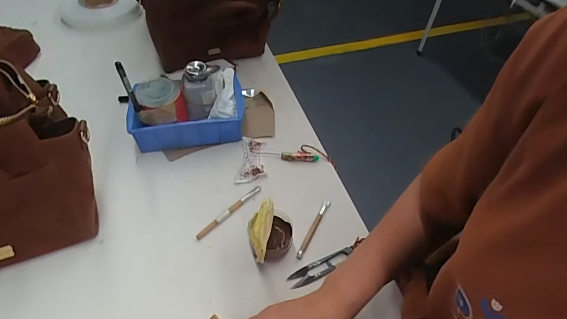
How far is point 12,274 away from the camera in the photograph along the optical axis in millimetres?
469

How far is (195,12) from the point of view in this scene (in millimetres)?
689

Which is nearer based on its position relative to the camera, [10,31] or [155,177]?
[155,177]

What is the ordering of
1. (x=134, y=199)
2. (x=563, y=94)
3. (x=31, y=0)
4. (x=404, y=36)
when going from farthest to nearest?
1. (x=404, y=36)
2. (x=31, y=0)
3. (x=134, y=199)
4. (x=563, y=94)

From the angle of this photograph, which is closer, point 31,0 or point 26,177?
point 26,177

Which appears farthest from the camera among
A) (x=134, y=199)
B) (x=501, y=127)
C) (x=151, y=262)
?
(x=134, y=199)

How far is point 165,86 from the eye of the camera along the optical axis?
65.3 centimetres

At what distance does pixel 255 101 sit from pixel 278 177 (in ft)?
0.671

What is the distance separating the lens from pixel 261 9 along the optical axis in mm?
720

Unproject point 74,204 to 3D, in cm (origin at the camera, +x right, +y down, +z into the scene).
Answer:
(-28.8, 6.2, 47.5)

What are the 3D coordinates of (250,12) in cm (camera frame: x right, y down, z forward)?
(-6.7, -30.0, 70.0)

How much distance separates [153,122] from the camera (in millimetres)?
617

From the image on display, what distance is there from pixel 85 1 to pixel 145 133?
643 millimetres

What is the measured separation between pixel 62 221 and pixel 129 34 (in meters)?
0.670

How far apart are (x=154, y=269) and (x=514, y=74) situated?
18.84 inches

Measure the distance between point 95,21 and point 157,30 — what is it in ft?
1.201

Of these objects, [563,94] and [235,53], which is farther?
[235,53]

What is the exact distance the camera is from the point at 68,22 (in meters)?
0.953

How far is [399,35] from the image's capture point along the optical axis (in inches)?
103.90

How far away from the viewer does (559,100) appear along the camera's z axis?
19.7 cm

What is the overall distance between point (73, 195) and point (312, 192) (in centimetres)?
35.4

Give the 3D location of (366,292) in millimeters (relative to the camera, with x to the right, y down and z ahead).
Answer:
(85, 137, 353)

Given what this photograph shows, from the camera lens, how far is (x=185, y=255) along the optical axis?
503mm
